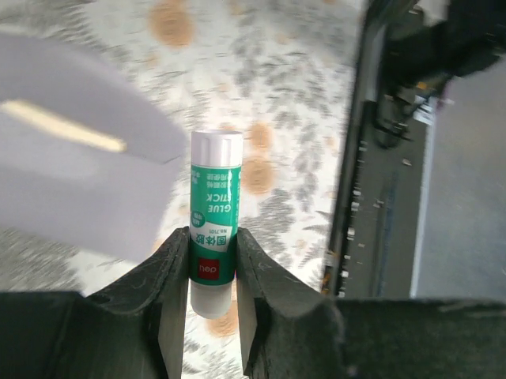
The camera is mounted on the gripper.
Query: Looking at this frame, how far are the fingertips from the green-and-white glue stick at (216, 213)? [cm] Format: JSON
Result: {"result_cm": 2.6}
